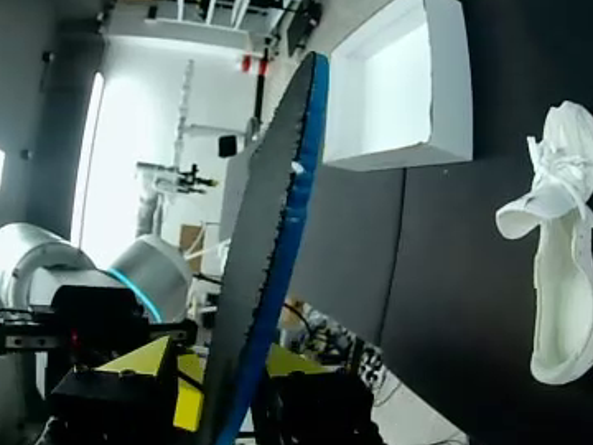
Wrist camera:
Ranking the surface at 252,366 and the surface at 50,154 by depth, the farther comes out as the surface at 50,154.
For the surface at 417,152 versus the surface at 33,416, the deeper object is the surface at 33,416.
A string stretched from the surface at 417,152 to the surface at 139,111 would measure 15 feet.
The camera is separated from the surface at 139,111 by 14 feet.
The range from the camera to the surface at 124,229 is 14 feet.
